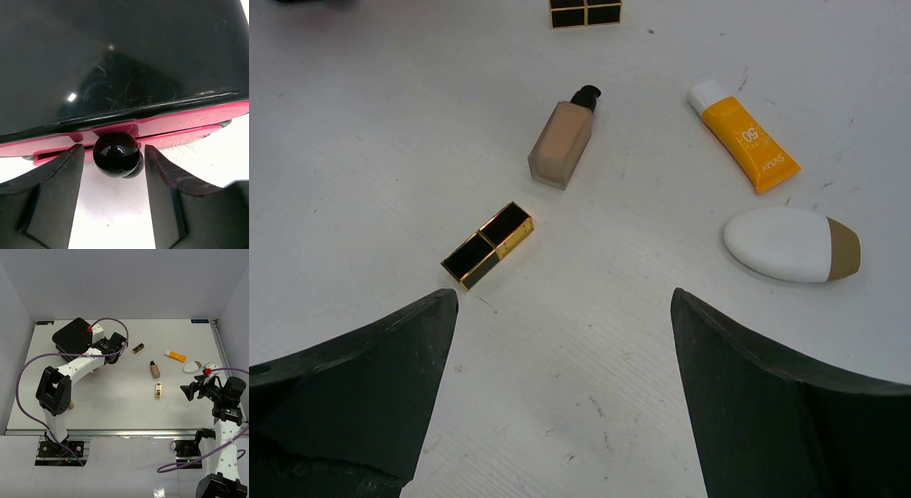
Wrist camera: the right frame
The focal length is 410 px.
Can you estimate how wide the white oval puff @ 786,245 actually is? No need to be exact.

8 centimeters

